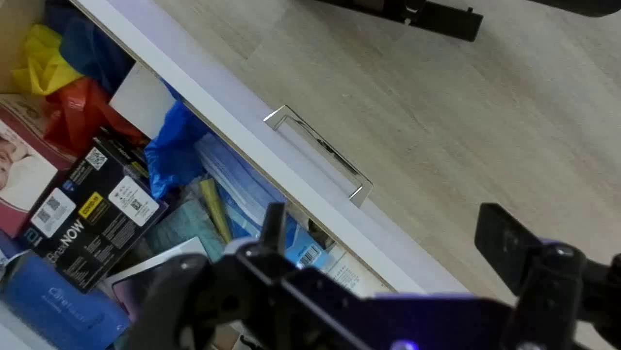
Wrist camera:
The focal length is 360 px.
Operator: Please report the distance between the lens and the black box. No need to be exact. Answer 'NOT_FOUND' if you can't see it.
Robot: Close to 41 cm.
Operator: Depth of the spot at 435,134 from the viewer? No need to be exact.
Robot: 110 cm or so.
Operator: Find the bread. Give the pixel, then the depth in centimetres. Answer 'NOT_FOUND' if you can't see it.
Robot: NOT_FOUND
